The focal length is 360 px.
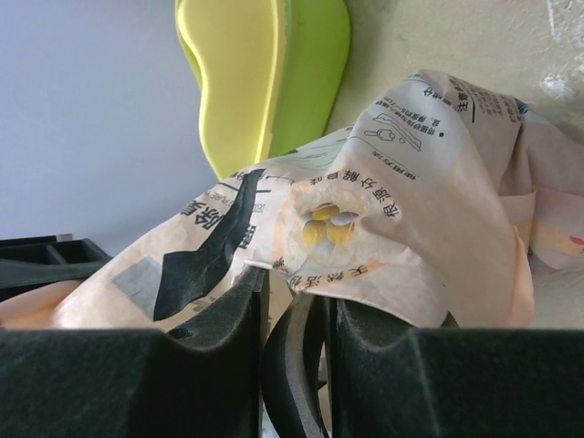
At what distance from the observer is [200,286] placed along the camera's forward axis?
14.2 cm

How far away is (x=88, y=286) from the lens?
154 millimetres

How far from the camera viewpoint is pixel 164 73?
2.154 feet

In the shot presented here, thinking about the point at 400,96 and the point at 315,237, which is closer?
the point at 315,237

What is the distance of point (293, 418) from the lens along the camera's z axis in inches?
3.24

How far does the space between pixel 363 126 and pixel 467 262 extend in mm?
65

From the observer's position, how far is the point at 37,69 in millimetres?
585

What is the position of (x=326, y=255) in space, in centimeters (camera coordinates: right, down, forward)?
(0.8, 0.9, 10.8)

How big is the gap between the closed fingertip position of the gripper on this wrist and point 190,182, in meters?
0.706

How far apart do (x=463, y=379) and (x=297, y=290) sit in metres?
0.072

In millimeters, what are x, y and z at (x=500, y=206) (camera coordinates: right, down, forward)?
(72, -6, 127)

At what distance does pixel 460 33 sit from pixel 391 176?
0.187 metres

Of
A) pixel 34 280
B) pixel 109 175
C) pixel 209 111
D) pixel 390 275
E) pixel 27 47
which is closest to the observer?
pixel 390 275

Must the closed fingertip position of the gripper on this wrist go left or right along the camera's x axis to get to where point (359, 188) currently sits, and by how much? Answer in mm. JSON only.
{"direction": "right", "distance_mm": 21}

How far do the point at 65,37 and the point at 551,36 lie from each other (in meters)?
0.672

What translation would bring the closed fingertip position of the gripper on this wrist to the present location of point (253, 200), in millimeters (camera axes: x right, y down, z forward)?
(-17, -25, -6)

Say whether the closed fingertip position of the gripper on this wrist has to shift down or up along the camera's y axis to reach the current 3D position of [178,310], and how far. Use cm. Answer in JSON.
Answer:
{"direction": "down", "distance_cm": 1.8}

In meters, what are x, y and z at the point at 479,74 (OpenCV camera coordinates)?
(0.120, -0.099, 0.234)

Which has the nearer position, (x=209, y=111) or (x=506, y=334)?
(x=506, y=334)

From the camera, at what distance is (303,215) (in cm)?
11.9

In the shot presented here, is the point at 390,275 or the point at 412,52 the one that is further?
the point at 412,52

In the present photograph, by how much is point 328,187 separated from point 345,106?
30.2 cm

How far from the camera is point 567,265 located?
17.5cm

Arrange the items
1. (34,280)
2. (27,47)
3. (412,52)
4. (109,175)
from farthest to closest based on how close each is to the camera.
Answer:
(109,175) → (27,47) → (412,52) → (34,280)

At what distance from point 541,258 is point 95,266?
235 millimetres

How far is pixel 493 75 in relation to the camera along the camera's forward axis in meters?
0.225

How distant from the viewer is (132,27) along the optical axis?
0.598 meters
